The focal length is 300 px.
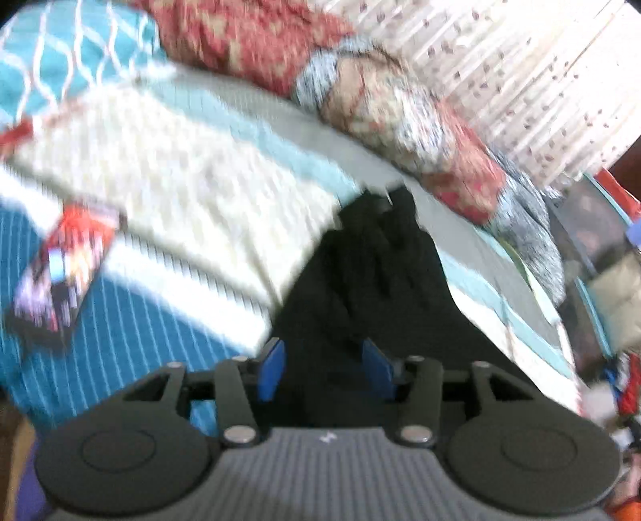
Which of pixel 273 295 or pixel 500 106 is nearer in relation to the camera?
pixel 273 295

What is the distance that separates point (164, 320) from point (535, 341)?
80.7 centimetres

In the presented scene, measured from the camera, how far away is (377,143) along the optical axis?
0.66 meters

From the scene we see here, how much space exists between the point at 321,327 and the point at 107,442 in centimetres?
24.3

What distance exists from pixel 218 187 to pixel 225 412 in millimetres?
319

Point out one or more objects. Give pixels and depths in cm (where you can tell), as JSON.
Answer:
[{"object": "red patterned blanket", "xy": [247, 41], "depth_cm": 50.5}, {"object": "black pants", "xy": [369, 280]}]

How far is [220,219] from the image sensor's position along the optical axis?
0.998ft

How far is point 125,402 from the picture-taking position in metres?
0.06

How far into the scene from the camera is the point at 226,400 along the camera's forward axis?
72mm

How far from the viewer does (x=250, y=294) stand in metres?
0.28

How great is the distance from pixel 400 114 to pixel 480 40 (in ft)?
2.72

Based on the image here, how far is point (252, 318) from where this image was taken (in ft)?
0.88

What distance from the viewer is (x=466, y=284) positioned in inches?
22.60

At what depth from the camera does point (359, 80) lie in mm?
635

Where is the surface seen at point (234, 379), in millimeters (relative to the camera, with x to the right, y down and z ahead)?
(-28, 31, 83)

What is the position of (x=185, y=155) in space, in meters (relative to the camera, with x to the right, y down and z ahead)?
(-0.190, -0.160, 0.341)

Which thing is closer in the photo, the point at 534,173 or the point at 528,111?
the point at 528,111

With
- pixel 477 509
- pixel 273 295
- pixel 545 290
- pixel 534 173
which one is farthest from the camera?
pixel 534 173
